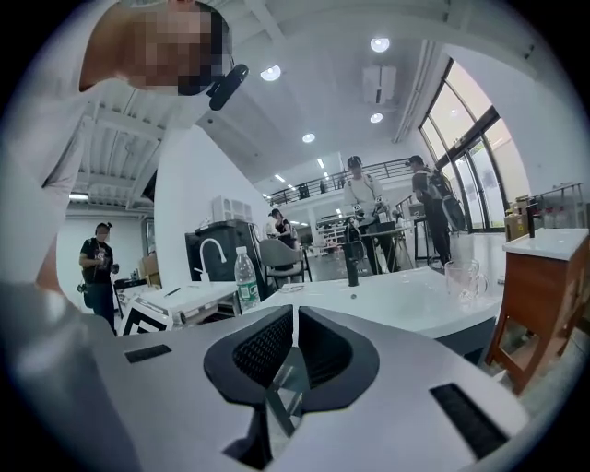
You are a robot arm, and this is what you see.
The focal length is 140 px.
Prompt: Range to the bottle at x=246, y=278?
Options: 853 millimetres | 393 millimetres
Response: 393 millimetres

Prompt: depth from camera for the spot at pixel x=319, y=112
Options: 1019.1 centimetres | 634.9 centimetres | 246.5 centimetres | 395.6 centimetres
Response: 395.6 centimetres

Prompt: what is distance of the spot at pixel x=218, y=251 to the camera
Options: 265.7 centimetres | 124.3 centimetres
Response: 124.3 centimetres

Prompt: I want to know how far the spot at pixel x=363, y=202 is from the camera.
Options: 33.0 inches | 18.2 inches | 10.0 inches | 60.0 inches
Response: 60.0 inches

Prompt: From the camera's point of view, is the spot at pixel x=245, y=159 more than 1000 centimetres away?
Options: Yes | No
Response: No

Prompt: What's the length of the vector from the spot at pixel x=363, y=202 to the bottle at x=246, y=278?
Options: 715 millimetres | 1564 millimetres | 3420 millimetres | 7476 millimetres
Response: 1564 millimetres

